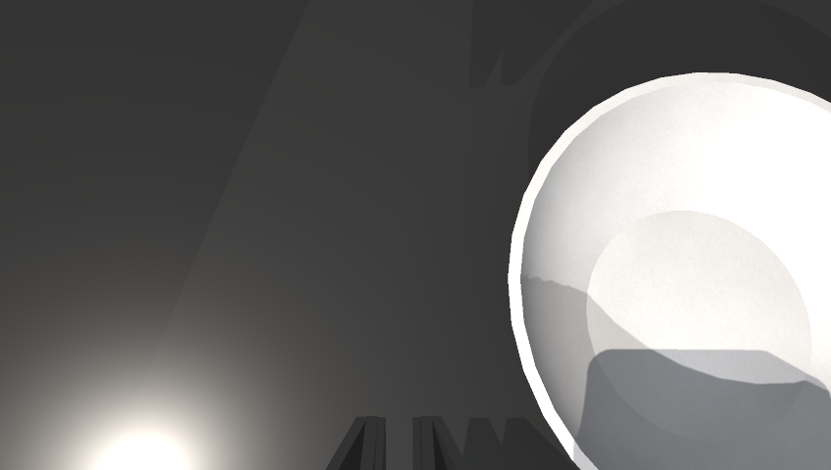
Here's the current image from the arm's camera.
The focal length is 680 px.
(1) Are your fingers closer to point (298, 229) or point (220, 94)?
(a) point (298, 229)
(b) point (220, 94)
Solution: (a)
(2) How far is it, along the gripper's heading, from the fingertips to the bowl at (682, 278)?
(a) 0.300 meters
(b) 0.168 meters
(c) 0.094 meters
Solution: (c)
(3) Where does point (407, 178) lie vertically with respect to the gripper's line of approach, according to the wrist camera?
Solution: up 0.018 meters
